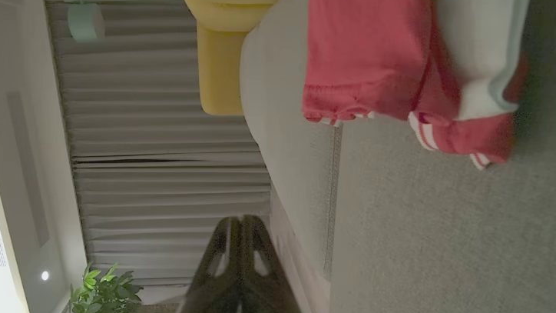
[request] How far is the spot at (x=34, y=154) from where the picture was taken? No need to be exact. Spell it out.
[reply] Three hundred thirty-six centimetres.
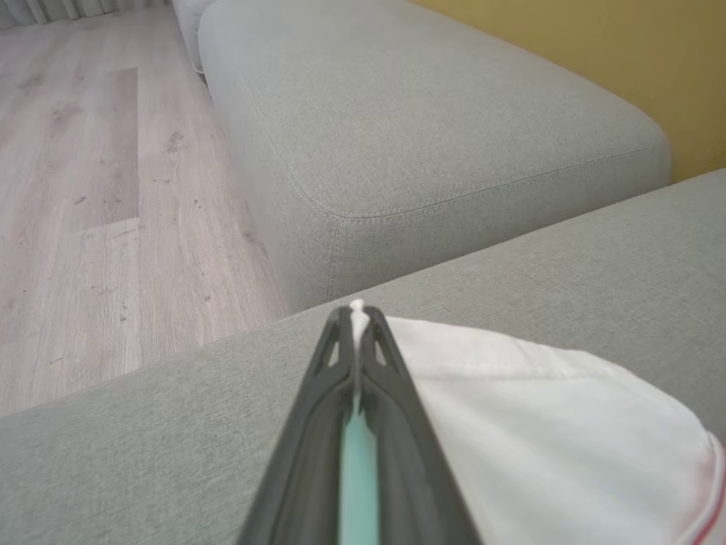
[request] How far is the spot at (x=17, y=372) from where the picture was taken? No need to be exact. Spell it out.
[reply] Sixty centimetres.
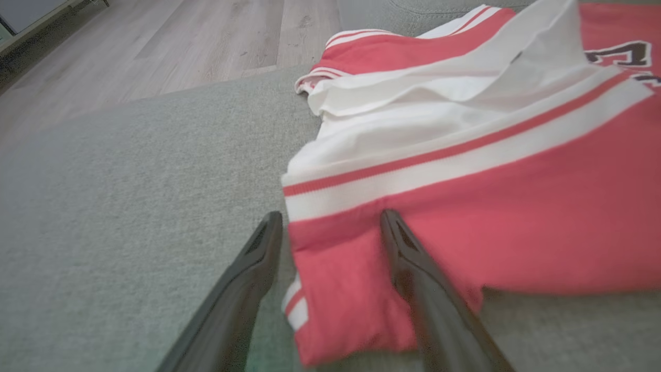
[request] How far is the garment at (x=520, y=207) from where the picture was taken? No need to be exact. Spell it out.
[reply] Nine centimetres.
